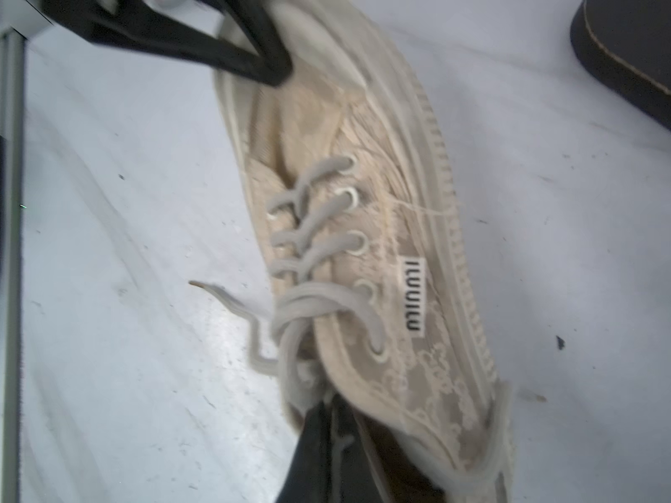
**Question:** Depth of pixel (85, 225) from the viewer?
**Answer:** 263 mm

**Question:** How far is pixel (537, 155) from where the picture was taken?
**Answer:** 210 mm

**Question:** Depth check: is pixel (129, 229) in front of pixel (619, 64) from the camera's point of view? Reply YES or NO.
**Answer:** NO

**Question:** So is pixel (383, 87) further from the camera than 61 mm, would you say? Reply YES or NO.
**Answer:** YES

**Question:** In this picture, how far from the camera is pixel (568, 77)?
**Answer:** 225 mm

**Question:** Pixel (482, 143) — depth?
**Answer:** 220 mm

